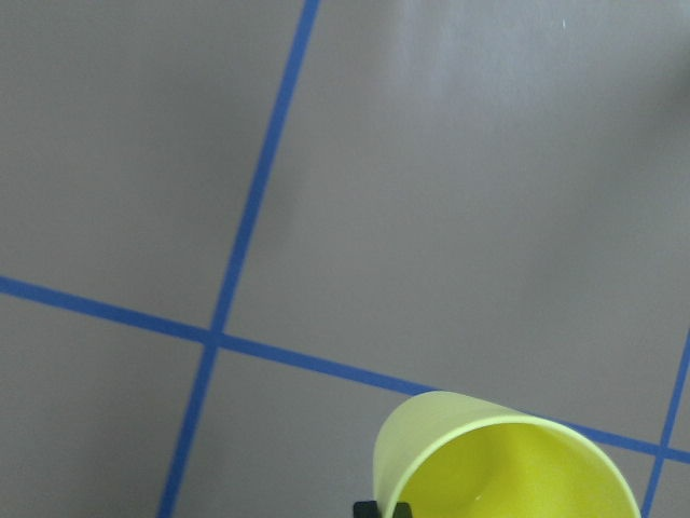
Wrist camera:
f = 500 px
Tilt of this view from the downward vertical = 14 degrees
